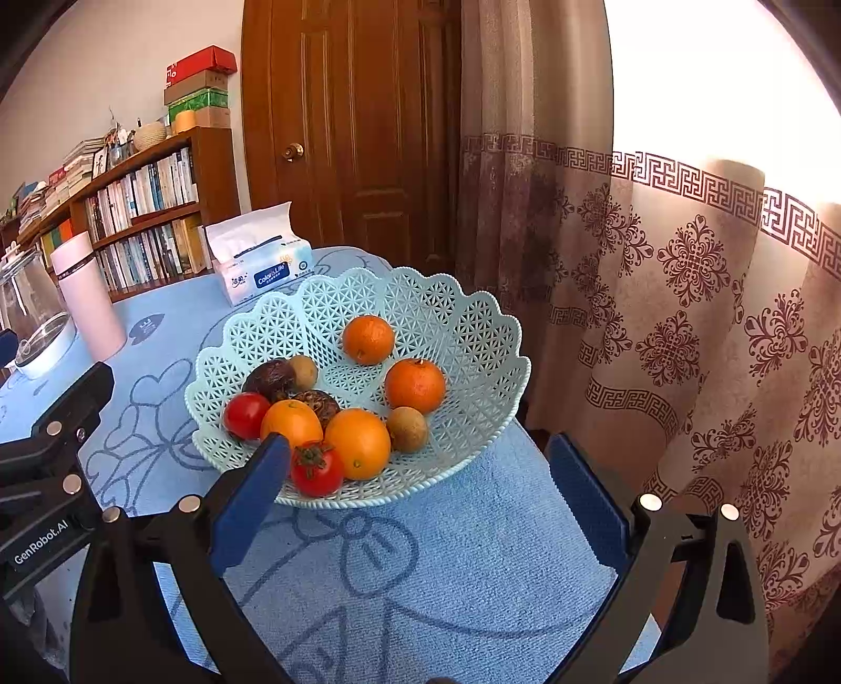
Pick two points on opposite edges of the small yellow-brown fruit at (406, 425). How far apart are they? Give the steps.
Real span ≈ 2.7 cm
Edge pixels: (400, 407), (415, 451)
Span in the image = √((415 − 400)² + (451 − 407)²) = 46 px
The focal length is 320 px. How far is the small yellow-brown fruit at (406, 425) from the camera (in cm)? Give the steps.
Depth = focal length × real span ÷ span in the image = 320 × 2.7 ÷ 46 = 18.8 cm
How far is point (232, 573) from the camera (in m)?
0.118
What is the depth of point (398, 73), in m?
0.828
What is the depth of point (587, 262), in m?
0.693
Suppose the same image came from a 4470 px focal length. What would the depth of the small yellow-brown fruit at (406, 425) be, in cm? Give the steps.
Depth = focal length × real span ÷ span in the image = 4470 × 2.7 ÷ 46 = 262.4 cm
